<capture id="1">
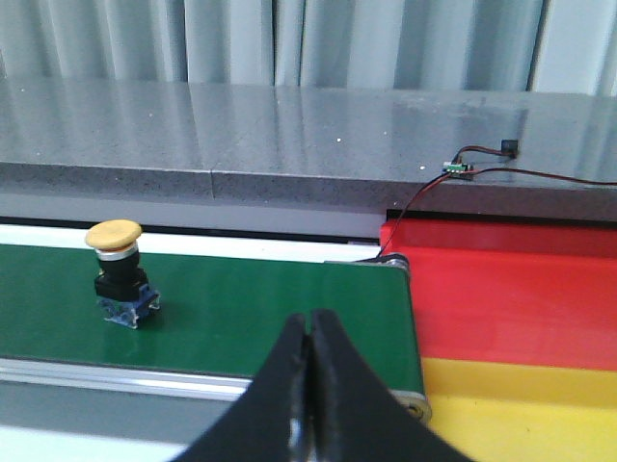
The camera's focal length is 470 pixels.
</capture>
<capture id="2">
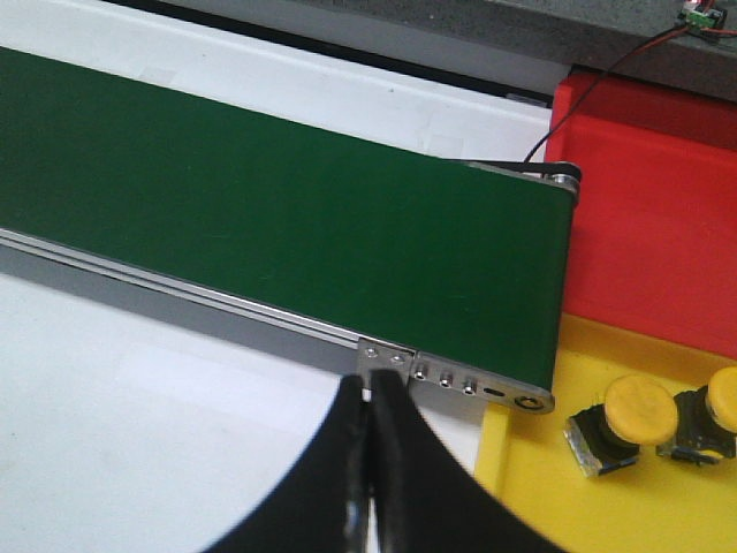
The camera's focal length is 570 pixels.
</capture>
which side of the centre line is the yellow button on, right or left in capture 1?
left
